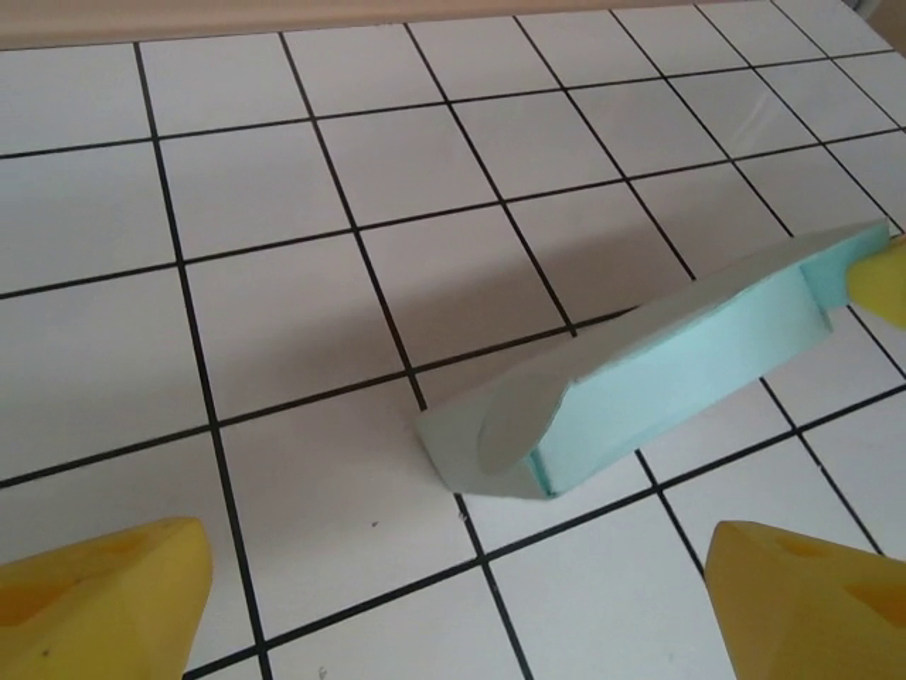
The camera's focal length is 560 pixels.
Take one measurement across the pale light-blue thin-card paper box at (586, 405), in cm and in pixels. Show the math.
Actual size ≈ 18.4 cm
Endpoints: (442, 477), (844, 279)
Size in pixels = √((844 − 442)² + (477 − 279)²) = 448 px
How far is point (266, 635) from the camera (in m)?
0.228
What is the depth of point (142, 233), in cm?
31.4
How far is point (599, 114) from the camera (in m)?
0.434
